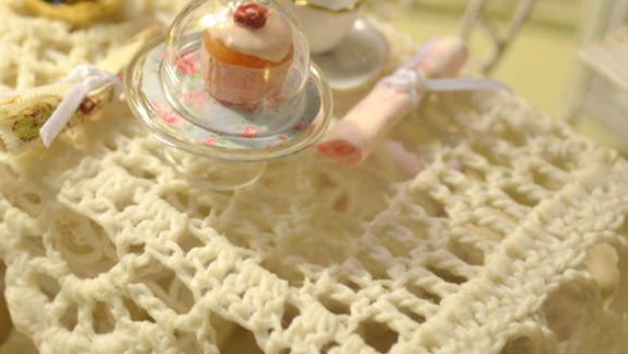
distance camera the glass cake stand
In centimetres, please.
15.9
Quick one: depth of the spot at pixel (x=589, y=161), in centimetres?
17.7
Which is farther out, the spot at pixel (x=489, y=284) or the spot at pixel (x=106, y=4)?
spot at pixel (x=106, y=4)
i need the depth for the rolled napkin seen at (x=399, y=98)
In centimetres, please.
17.4
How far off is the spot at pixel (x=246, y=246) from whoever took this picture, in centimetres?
16.4
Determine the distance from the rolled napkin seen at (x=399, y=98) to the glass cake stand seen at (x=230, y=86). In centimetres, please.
2.4
